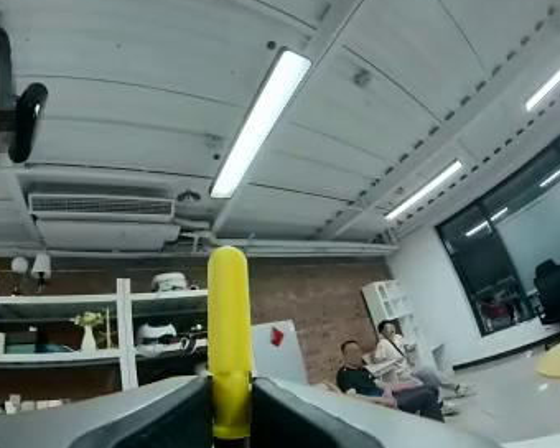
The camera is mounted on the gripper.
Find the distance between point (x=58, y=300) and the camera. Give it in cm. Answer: roughly 136.4 cm
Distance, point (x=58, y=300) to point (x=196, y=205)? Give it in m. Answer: roughly 1.732 m
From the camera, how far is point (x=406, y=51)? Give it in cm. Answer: roughly 183.9 cm
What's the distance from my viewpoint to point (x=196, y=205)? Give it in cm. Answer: roughly 273.8 cm
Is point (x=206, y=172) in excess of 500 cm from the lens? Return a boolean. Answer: false
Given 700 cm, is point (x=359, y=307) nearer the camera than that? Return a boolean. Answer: true
